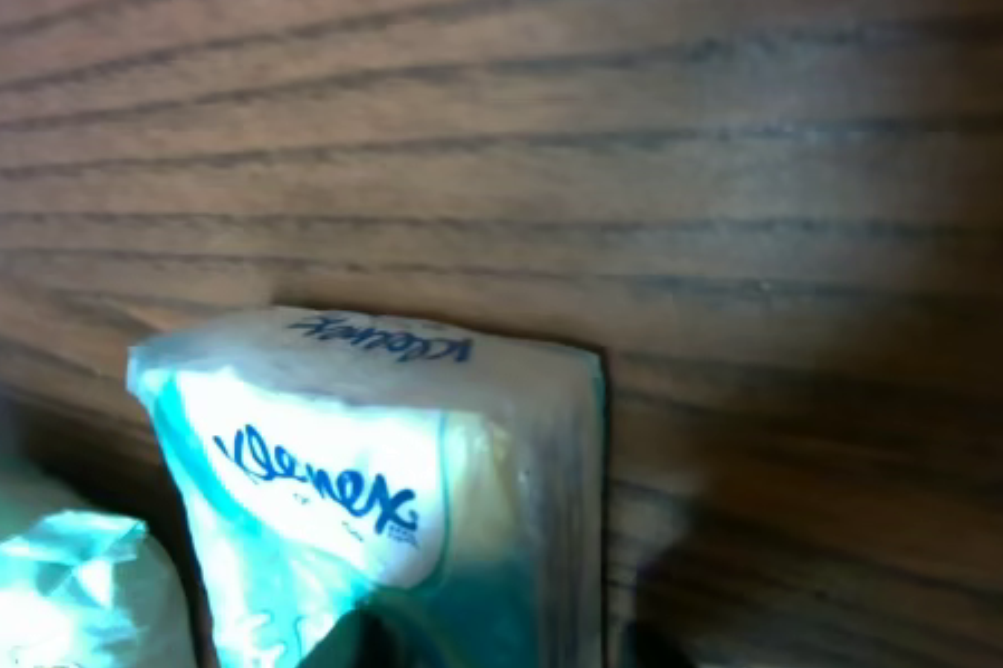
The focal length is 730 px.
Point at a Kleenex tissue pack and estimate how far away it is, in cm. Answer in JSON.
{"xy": [383, 443], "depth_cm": 7.5}
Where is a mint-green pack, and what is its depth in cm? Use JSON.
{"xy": [41, 577], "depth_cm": 10.9}
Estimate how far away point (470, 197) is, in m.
0.09
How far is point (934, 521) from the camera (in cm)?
7.5
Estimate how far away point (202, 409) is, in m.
0.09
